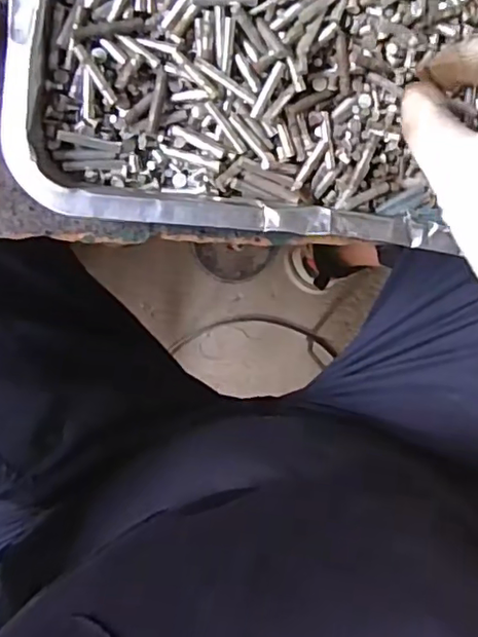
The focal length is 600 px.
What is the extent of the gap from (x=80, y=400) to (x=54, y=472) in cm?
4.9

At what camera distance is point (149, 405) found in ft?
1.60

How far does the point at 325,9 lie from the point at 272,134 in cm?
6.0

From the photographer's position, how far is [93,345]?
45.0 centimetres

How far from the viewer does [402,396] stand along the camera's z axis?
0.48 metres

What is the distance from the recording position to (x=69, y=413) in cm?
44.1

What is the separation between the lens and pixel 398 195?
0.944 feet

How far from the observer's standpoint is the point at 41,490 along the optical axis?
1.414 ft

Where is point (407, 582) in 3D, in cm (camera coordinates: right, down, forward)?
(6.9, 10.5, 25.0)

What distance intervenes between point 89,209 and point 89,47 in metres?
0.07

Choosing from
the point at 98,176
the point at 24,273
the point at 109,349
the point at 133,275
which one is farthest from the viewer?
the point at 133,275

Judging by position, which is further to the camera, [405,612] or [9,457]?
[9,457]

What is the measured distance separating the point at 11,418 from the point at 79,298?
0.09 metres

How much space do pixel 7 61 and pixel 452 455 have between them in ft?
1.29

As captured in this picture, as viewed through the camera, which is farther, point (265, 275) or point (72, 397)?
point (265, 275)

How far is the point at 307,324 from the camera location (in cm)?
89.4

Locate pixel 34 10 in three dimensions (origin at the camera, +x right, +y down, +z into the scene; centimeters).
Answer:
(-8.6, -13.1, 24.7)

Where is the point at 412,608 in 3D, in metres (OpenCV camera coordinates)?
(0.067, 0.110, 0.239)

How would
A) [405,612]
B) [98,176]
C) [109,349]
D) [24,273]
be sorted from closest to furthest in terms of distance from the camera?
[405,612] → [98,176] → [24,273] → [109,349]

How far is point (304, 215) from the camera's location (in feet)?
0.89

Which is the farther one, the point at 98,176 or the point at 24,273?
the point at 24,273

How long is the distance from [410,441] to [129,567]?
272mm

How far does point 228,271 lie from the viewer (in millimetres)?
866
